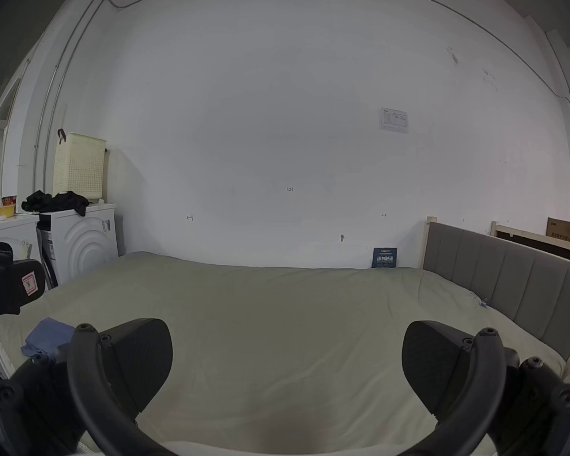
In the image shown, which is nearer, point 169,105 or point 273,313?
point 273,313

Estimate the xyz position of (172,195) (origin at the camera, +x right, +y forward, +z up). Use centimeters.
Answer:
(-74.9, 124.3, 21.0)

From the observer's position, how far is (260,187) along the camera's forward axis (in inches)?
48.05

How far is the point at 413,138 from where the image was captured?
1.138 m

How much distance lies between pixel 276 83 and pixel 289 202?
784 millimetres

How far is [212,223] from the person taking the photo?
1.261m

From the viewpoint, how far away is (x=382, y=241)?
124.9cm

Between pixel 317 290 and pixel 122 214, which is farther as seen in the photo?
pixel 122 214

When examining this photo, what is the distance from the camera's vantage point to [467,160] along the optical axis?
1.132m

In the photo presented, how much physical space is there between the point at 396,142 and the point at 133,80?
2076mm

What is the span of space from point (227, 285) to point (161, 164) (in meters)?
0.952

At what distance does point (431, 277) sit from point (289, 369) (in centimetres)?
97.8

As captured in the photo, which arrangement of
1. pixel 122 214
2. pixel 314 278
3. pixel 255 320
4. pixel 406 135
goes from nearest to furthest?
pixel 255 320
pixel 314 278
pixel 406 135
pixel 122 214

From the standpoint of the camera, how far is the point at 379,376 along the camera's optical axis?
40.3 cm

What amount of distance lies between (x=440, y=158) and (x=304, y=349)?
4.829ft

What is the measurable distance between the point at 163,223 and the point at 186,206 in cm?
22.5

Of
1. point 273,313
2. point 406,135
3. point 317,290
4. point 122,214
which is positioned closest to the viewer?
point 273,313

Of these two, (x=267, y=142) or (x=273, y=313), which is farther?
(x=267, y=142)

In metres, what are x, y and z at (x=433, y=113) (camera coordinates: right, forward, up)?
(1.072, 1.095, 0.818)

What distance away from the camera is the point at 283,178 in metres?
1.210

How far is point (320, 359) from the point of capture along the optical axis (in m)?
0.483

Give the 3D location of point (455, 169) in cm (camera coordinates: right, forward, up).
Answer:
(125.1, 115.2, 41.9)

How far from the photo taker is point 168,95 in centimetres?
113.5
